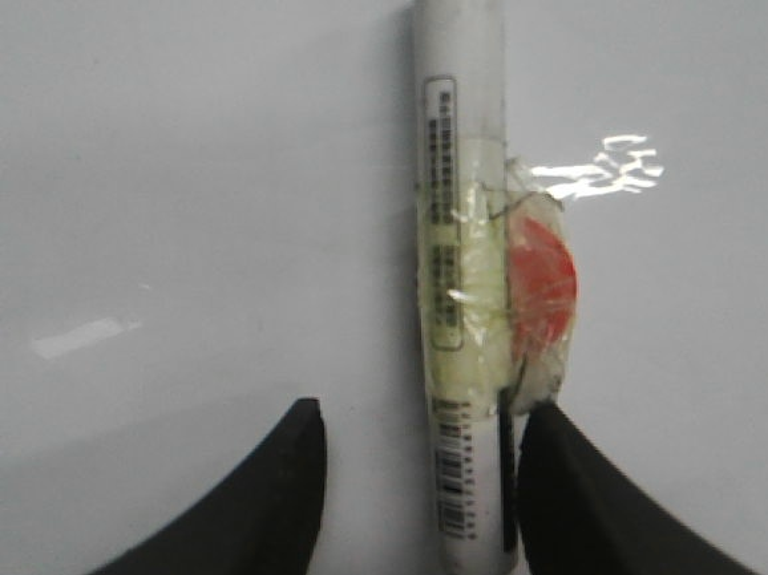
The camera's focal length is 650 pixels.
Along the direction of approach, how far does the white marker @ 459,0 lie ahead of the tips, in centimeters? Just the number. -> 1.2
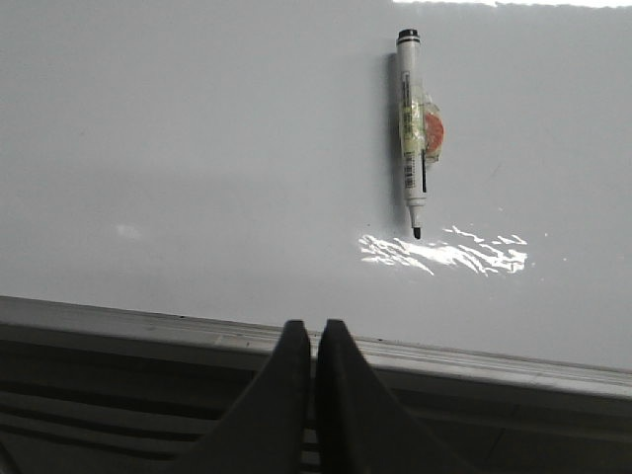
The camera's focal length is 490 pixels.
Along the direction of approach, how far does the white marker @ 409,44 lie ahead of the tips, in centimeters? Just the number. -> 24.1
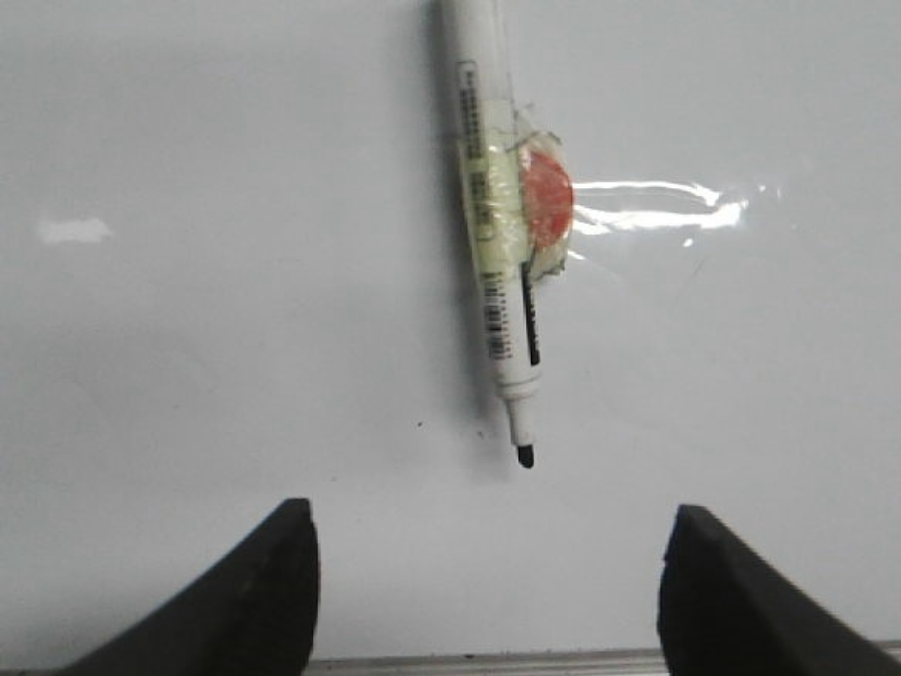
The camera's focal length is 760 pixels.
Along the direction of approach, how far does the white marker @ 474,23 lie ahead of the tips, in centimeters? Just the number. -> 10.9
